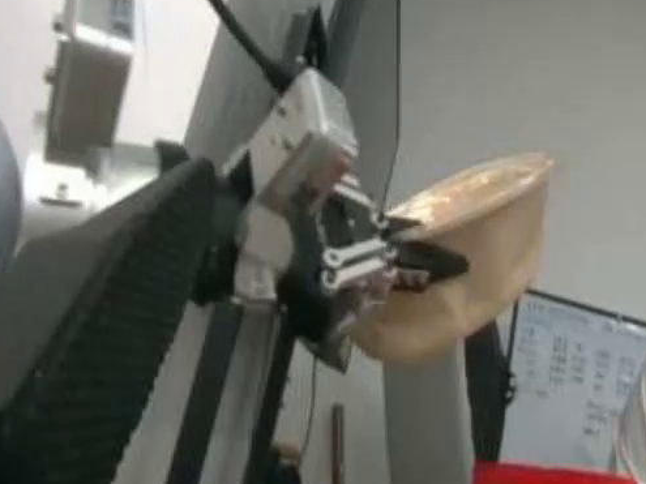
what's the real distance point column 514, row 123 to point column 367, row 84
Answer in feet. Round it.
7
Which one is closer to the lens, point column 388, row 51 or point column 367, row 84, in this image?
point column 367, row 84
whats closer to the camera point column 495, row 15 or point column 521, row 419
point column 521, row 419
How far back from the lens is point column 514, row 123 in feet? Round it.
10
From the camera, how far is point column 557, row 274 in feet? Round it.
10
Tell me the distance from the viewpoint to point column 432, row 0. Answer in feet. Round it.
11
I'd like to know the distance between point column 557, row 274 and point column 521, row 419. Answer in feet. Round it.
2
